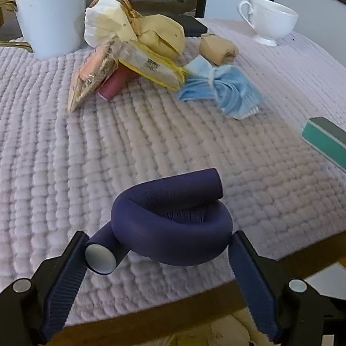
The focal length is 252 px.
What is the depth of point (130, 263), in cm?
13.8
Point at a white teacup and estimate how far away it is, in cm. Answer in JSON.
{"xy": [269, 18], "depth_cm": 30.1}
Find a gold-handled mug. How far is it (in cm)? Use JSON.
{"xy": [50, 15], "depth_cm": 21.9}
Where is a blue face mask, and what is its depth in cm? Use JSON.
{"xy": [221, 89], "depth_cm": 19.7}
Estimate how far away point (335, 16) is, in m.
0.477
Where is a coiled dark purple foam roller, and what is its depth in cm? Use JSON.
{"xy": [181, 232], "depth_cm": 9.9}
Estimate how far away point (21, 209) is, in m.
0.152
